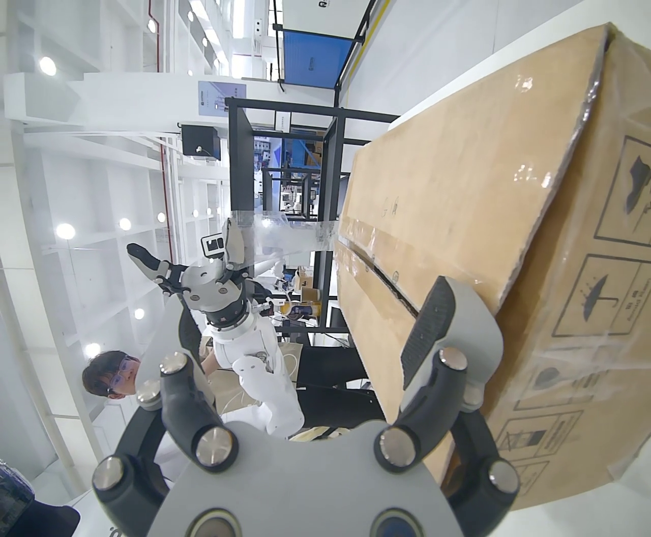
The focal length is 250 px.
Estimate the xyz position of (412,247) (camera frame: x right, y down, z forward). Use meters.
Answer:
(0.056, -0.013, 0.149)

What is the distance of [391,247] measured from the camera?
0.177 meters

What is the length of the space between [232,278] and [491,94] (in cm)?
29.8

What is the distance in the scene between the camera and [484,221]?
9.5 centimetres

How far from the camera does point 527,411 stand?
107mm

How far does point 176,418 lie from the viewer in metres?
0.063

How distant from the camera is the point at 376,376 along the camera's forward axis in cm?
20.6

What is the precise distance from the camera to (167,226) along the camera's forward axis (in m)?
5.119

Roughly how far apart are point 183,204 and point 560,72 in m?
6.106

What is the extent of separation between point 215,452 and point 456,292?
3.31 inches

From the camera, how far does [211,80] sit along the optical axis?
9.789 feet

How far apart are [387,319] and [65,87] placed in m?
4.600

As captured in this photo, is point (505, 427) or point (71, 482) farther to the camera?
point (71, 482)

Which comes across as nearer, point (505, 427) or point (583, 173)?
point (583, 173)

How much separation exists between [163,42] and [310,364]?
210.92 inches

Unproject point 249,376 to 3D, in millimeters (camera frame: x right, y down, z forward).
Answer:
(-117, 179, 412)

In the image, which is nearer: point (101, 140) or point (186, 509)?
point (186, 509)

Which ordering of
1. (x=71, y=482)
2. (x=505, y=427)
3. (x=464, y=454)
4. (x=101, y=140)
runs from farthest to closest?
(x=101, y=140) > (x=71, y=482) > (x=505, y=427) > (x=464, y=454)

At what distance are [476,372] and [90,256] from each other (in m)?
4.705

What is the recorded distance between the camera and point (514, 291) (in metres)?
0.091

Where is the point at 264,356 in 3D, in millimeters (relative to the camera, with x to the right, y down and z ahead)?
(-92, 145, 412)

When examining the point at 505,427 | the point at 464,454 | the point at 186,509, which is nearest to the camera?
the point at 186,509

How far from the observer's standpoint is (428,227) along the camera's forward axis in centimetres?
13.2
